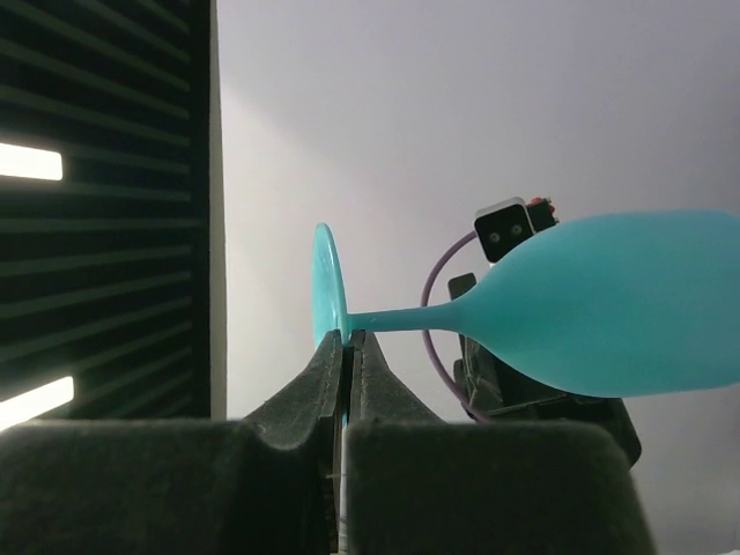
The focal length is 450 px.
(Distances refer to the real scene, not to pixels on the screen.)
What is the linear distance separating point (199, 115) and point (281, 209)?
2314mm

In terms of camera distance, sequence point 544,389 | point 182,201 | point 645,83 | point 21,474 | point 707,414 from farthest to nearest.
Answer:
1. point 182,201
2. point 707,414
3. point 645,83
4. point 544,389
5. point 21,474

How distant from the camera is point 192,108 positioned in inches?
107.79

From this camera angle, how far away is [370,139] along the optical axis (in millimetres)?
758

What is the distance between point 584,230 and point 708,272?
4.0 cm

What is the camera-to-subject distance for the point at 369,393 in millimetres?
91

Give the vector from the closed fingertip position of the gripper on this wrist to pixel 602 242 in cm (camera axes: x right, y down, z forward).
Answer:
(8.5, -3.3, 0.6)

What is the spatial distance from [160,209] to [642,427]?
2.541 m

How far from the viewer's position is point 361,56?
0.737 m

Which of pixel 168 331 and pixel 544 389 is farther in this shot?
pixel 168 331

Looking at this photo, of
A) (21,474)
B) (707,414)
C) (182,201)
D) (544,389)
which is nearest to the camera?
(21,474)

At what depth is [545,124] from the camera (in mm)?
694

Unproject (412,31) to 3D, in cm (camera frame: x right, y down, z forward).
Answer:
(6.1, -39.5, 71.4)

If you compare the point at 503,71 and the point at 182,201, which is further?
the point at 182,201

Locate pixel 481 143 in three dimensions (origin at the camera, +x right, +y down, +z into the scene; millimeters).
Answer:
(172, -217, 719)

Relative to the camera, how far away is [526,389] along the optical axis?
0.299 metres

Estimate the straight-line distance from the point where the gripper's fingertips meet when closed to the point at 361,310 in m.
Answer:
0.667

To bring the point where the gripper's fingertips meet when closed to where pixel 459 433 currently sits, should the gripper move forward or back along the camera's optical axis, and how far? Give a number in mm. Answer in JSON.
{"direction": "back", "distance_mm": 116}

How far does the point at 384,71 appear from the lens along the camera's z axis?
0.733m

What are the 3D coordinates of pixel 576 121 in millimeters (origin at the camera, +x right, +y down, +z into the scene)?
(308, -241, 683)

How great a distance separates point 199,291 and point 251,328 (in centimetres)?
207.6

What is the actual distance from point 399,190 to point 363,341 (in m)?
0.655

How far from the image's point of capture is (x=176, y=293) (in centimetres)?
266.4

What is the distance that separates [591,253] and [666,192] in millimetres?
644

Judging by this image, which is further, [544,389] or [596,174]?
[596,174]

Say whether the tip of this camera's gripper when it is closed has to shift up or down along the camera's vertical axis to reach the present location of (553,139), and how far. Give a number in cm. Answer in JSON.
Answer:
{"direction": "up", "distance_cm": 23.7}

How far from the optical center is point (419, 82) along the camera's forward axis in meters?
0.725
